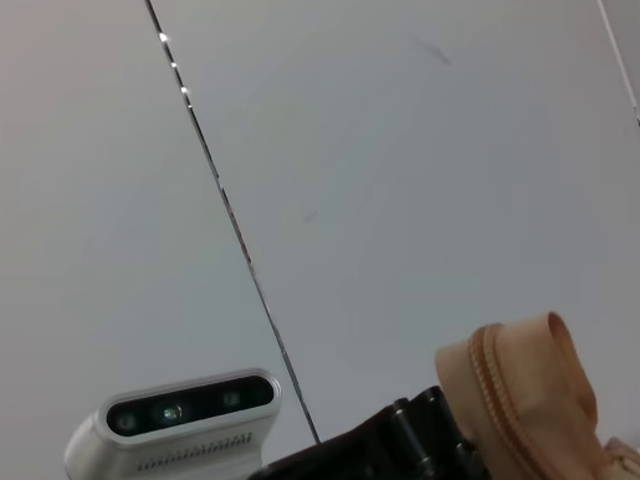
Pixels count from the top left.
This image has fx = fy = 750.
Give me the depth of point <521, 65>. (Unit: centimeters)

73.1

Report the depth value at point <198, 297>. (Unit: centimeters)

70.8

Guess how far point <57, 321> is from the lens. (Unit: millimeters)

694

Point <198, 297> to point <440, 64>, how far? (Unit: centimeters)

32.0

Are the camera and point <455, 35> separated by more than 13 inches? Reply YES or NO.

YES

